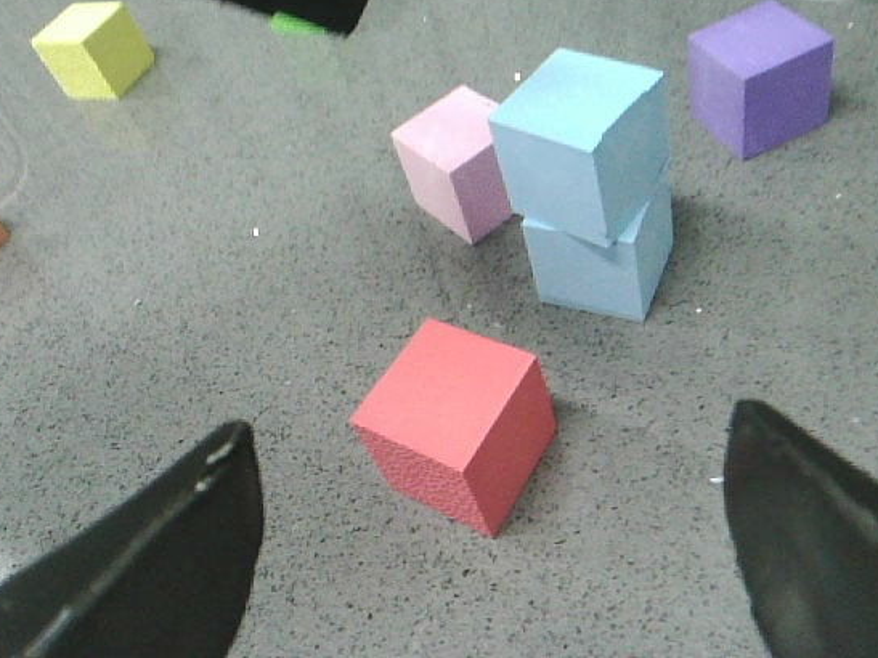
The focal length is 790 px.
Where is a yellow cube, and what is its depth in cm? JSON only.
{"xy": [93, 48], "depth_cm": 68.5}
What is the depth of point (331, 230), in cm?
52.8
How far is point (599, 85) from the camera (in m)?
0.363
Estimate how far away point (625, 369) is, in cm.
40.0
